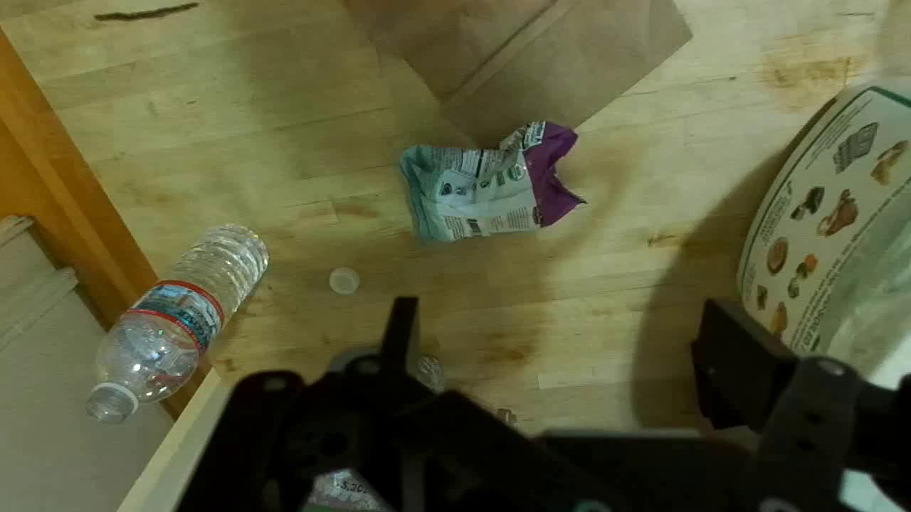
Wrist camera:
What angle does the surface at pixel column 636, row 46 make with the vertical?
Around 89 deg
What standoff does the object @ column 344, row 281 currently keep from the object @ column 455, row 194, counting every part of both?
Around 10.4 cm
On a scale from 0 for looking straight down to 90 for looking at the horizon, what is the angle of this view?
Around 33 deg
